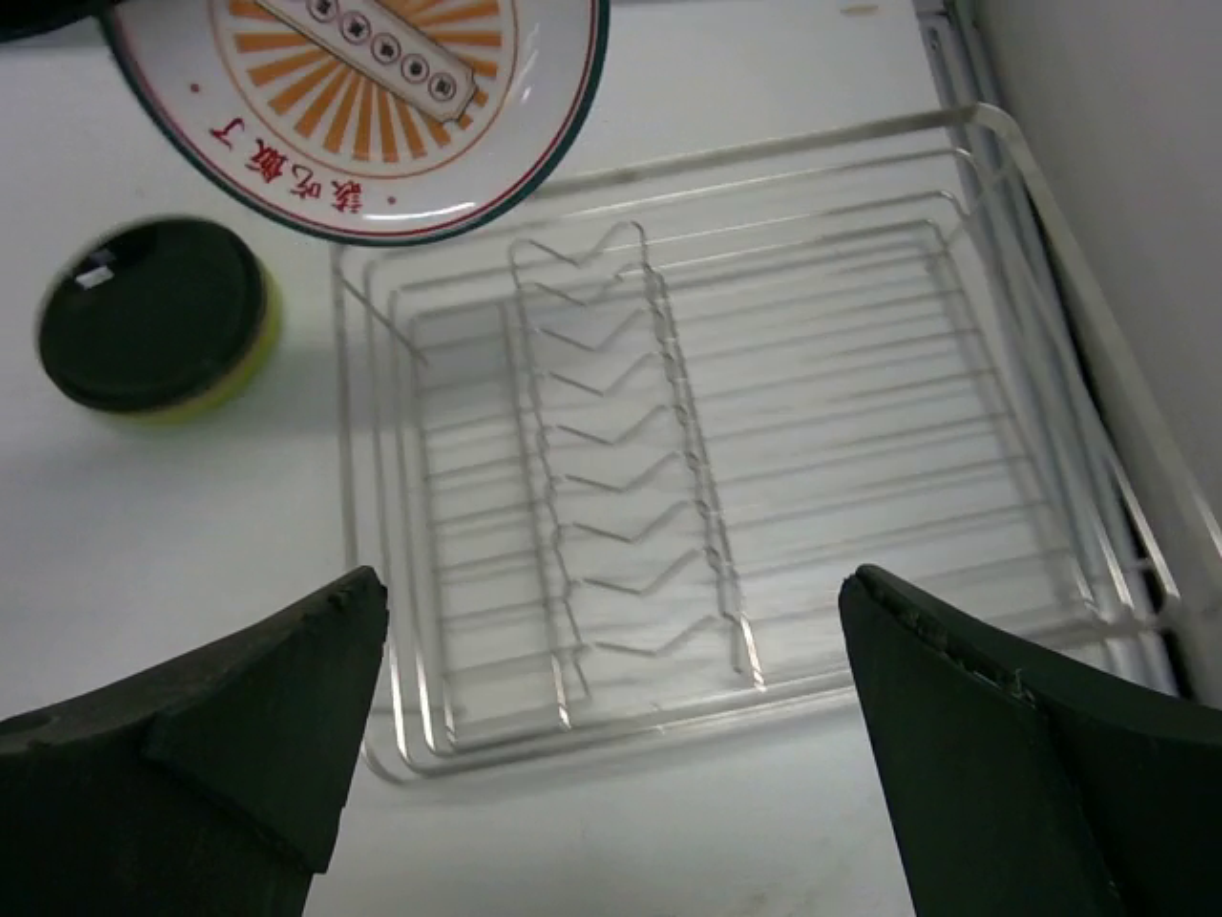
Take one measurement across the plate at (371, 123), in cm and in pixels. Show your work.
Real size ≈ 16.1 cm
Edge pixels: (157, 122), (581, 122)
Apparent size = 581 - 157 = 424 px
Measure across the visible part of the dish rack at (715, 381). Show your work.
Real size ≈ 48.4 cm
Edge pixels: (344, 486), (1089, 396)
Apparent size = sqrt((1089 - 344)^2 + (486 - 396)^2) = 750 px
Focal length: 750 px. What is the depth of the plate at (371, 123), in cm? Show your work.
Distance from the camera = focal length * real size / apparent size = 750 * 16.1 / 424 = 28.5 cm
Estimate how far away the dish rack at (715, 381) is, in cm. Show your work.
Distance from the camera = focal length * real size / apparent size = 750 * 48.4 / 750 = 48.4 cm
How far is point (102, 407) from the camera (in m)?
0.477
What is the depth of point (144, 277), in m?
0.505
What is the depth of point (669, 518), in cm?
46.1
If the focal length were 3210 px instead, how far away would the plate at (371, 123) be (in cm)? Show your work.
Distance from the camera = focal length * real size / apparent size = 3210 * 16.1 / 424 = 121.9 cm
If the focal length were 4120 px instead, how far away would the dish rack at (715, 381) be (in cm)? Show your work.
Distance from the camera = focal length * real size / apparent size = 4120 * 48.4 / 750 = 265.9 cm
